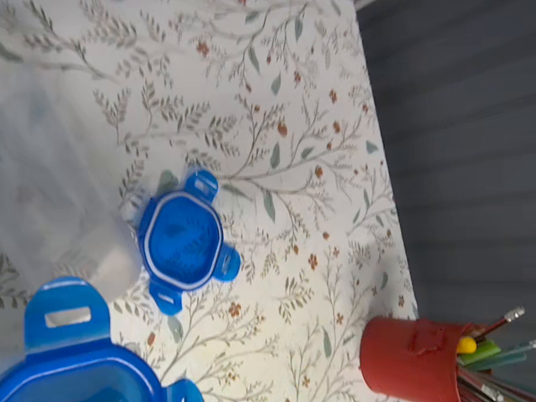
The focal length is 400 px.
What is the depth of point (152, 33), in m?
0.369
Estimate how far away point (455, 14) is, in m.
0.549
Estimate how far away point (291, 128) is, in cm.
47.3
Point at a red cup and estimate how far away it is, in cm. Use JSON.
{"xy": [407, 354], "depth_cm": 45.4}
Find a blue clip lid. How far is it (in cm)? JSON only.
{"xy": [187, 256], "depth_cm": 36.4}
